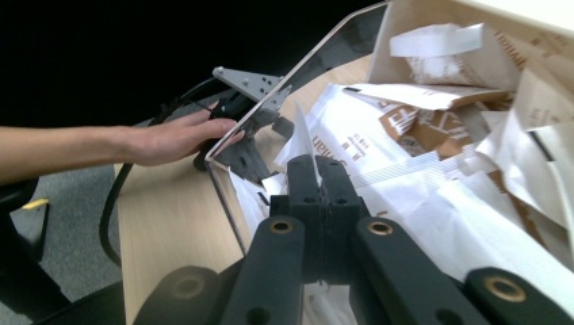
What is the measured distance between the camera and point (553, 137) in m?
0.088

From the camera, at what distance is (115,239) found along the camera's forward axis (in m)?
0.681

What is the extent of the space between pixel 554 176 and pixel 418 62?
0.073 m

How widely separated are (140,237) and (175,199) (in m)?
0.062

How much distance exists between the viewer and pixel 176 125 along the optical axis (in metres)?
0.337

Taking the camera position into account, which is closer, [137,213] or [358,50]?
[358,50]

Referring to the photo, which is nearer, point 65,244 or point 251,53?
point 251,53

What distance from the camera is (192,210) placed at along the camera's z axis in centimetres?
37.5

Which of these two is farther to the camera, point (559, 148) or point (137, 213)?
point (137, 213)

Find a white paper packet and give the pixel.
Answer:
(302, 142)

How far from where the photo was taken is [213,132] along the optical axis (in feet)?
1.071

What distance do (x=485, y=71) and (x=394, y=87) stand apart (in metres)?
0.035

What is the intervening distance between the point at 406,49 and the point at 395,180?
2.63 inches

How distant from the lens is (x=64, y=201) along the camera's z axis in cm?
135.5

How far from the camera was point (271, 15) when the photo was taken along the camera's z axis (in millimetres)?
531

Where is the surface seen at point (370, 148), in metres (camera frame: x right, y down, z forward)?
(0.035, -0.006, 0.123)

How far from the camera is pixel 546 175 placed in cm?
8.5

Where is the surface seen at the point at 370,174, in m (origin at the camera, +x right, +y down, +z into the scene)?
(0.034, 0.005, 0.119)
